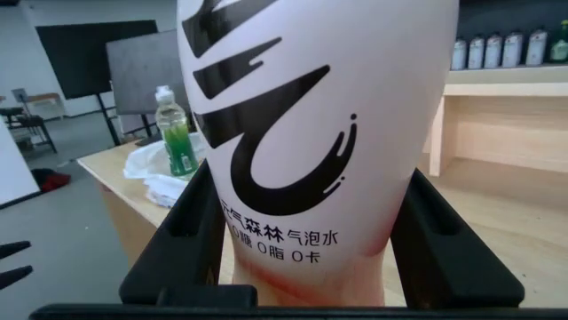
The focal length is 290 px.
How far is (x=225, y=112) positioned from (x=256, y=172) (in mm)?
16

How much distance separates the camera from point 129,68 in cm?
110.0

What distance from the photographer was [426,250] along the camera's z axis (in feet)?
0.248

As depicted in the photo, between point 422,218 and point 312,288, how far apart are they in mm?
38

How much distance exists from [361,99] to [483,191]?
51.5 cm

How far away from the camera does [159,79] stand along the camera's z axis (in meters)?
1.041

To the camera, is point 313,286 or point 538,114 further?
point 538,114

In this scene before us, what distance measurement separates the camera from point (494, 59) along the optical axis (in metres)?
1.457

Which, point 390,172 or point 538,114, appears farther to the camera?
point 538,114

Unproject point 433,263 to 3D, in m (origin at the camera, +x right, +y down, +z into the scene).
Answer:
(0.038, 0.026, 0.072)

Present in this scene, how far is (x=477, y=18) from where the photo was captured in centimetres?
162.7

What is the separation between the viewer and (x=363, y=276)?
0.091 metres

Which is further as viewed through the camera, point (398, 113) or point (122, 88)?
point (122, 88)

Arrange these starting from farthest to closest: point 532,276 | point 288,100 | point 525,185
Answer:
point 525,185 > point 532,276 > point 288,100

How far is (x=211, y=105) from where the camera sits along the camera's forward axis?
2.70 inches

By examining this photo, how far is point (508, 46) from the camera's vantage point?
138.6 cm

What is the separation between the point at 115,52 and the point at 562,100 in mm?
1303

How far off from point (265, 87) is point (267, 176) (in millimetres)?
22

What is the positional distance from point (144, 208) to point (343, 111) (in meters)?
0.660

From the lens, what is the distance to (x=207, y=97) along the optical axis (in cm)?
6.8

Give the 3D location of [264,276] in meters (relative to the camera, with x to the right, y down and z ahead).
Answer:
(-0.005, 0.036, 0.091)

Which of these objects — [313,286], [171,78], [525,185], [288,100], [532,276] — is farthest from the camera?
[171,78]

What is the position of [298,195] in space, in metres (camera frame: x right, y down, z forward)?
(0.004, 0.009, 0.071)
